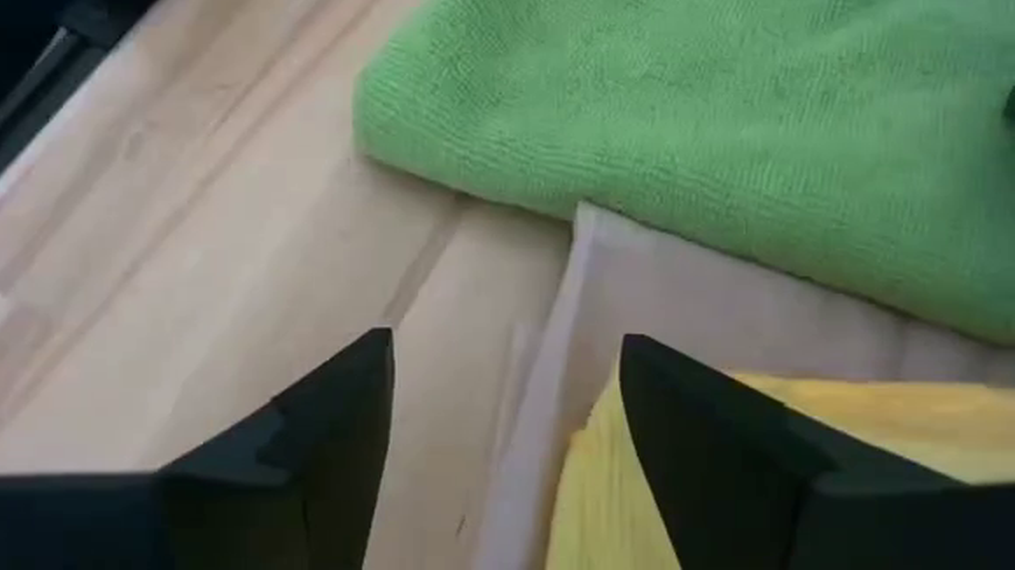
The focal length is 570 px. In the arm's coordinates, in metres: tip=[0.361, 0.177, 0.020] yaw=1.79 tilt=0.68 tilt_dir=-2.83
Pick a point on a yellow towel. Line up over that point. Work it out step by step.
Yellow towel: at (942, 424)
Where the gripper would land: (507, 375)
Offset right in the image ~ 0.094 m
Offset up in the image ~ -0.013 m
Image right, in the arm's axes = (cos(yaw), sin(yaw)) = (cos(1.79), sin(1.79)) = (-0.217, 0.976)
Image up, in the arm's axes = (-sin(yaw), cos(yaw)) = (-0.976, -0.217)
Move = offset right * image right + offset up * image up = 0.094 * (-0.217, 0.976) + (-0.013) * (-0.976, -0.217) = (-0.008, 0.095) m
New position = tip + move = (0.361, 0.177) + (-0.008, 0.095) = (0.353, 0.272) m
Length of the move = sqrt((-0.008)**2 + 0.095**2) = 0.095 m
Lined up before the move (within 0.02 m)? 0.095 >= 0.02, so no
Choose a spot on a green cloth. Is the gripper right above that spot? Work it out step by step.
Green cloth: at (732, 88)
Where the gripper would land: (507, 375)
Offset right in the image ~ 0.064 m
Offset up in the image ~ 0.078 m
Image right, in the arm's axes = (cos(yaw), sin(yaw)) = (cos(1.79), sin(1.79)) = (-0.217, 0.976)
Image up, in the arm's axes = (-sin(yaw), cos(yaw)) = (-0.976, -0.217)
Move = offset right * image right + offset up * image up = 0.064 * (-0.217, 0.976) + 0.078 * (-0.976, -0.217) = (-0.090, 0.046) m
New position = tip + move = (0.361, 0.177) + (-0.090, 0.046) = (0.271, 0.223) m
Length of the move = sqrt((-0.090)**2 + 0.046**2) = 0.101 m
Lined up (within 0.02 m)? 0.101 >= 0.02, so no
